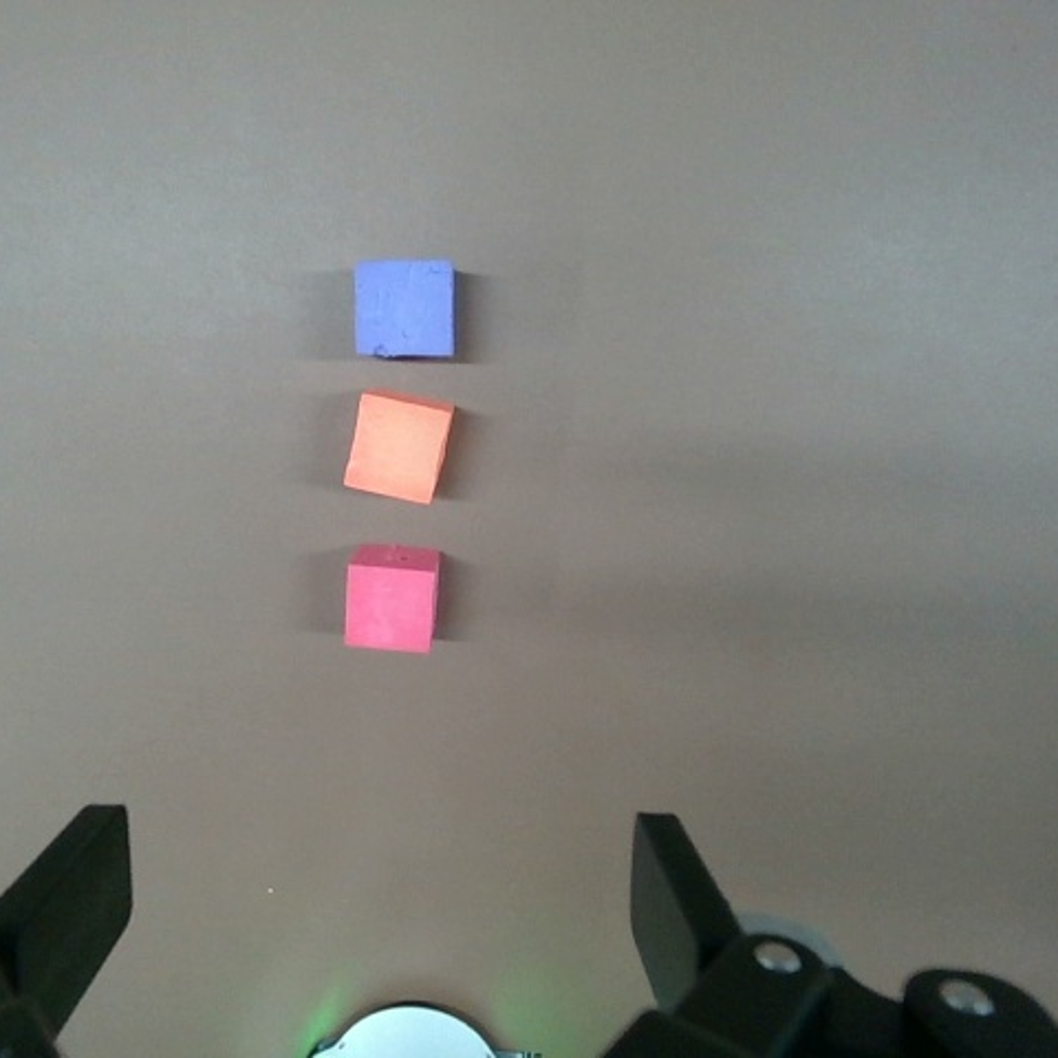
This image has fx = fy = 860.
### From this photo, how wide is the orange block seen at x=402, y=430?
6.0 centimetres

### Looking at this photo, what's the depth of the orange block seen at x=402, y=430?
56.4 centimetres

